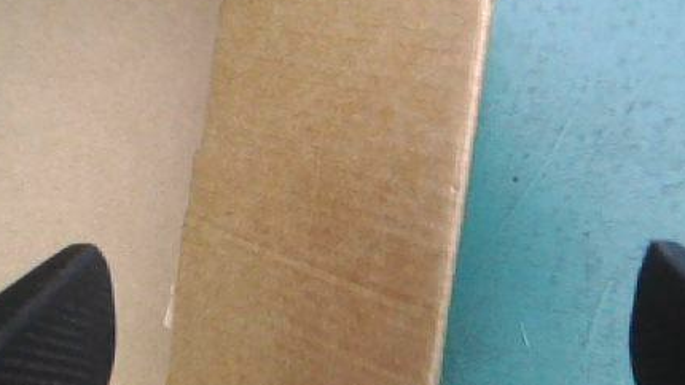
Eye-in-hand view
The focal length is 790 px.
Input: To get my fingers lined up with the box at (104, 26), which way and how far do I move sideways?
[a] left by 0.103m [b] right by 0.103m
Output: a
